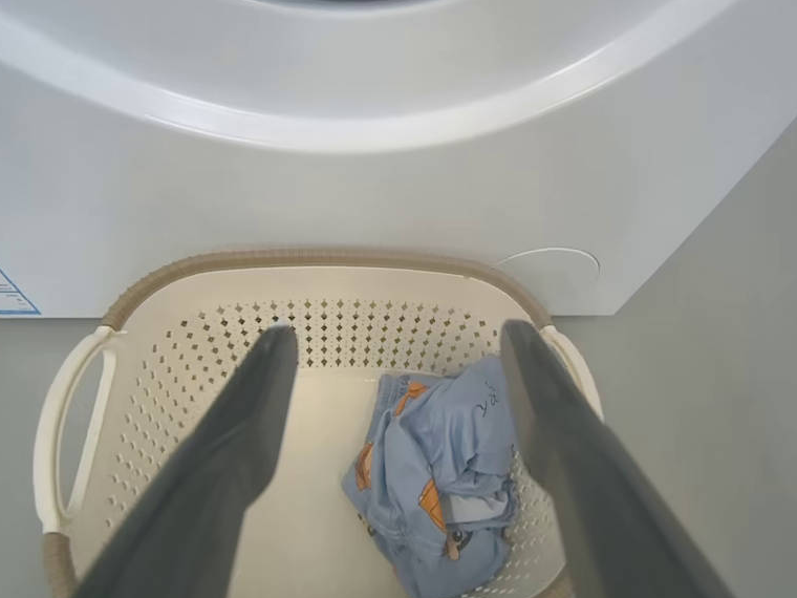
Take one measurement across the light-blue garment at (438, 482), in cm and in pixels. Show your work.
Real size: about 11.2 cm
Opposite edges: (349, 499), (509, 470)
Apparent size = sqrt((509 - 349)^2 + (499 - 470)^2) = 163 px
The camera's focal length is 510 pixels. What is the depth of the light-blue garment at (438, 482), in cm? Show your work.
Depth = focal length * real size / apparent size = 510 * 11.2 / 163 = 35.0 cm
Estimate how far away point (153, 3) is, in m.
0.226
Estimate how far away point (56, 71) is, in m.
0.236
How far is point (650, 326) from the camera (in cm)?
49.8
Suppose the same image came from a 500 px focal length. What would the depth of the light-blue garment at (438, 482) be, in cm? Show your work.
Depth = focal length * real size / apparent size = 500 * 11.2 / 163 = 34.4 cm
